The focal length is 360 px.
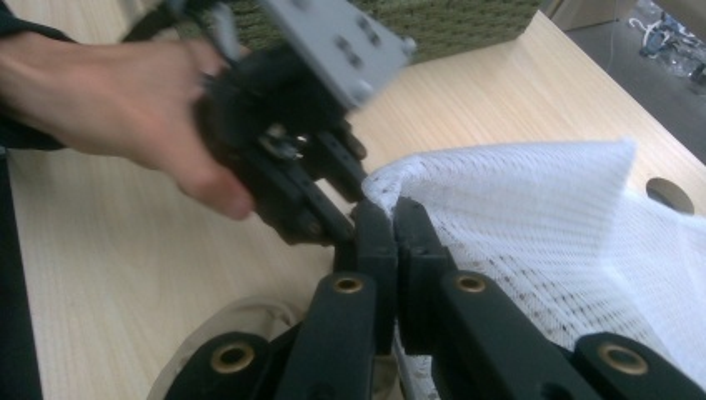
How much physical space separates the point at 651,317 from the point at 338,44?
29.6 cm

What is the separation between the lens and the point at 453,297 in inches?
2.58

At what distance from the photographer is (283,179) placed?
16.1cm

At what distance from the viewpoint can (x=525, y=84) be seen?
0.39 metres

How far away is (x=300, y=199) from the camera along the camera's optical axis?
16.6cm

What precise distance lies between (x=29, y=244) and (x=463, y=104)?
14.44 inches

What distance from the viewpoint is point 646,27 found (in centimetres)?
158.6

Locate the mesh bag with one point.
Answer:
[540, 225]

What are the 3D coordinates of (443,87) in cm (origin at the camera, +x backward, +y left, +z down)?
(-36.6, -9.2, -11.3)

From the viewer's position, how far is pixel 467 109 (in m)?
0.36

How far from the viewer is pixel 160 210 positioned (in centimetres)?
25.9

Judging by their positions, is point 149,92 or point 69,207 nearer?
point 149,92

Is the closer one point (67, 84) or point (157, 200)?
point (67, 84)

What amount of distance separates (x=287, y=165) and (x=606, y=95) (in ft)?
1.34

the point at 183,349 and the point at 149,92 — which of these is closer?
the point at 149,92

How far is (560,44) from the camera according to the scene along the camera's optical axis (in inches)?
17.15

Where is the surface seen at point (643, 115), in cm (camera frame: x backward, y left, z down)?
(-39.8, -32.3, -9.3)

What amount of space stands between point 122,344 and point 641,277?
1.213ft
